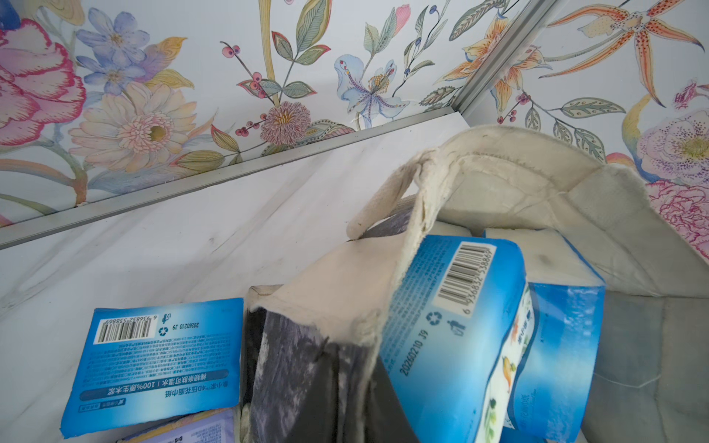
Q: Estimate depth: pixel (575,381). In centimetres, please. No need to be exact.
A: Maybe 16 centimetres.
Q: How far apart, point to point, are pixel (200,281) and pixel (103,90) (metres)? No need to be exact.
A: They're about 0.22 metres apart.
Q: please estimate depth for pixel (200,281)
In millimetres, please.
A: About 323 millimetres from the camera.
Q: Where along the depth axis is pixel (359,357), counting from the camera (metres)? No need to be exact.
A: Pixel (359,357) sits about 0.08 metres away.
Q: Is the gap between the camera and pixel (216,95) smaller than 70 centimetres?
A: yes
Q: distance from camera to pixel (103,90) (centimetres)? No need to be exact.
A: Pixel (103,90) sits about 25 centimetres away.
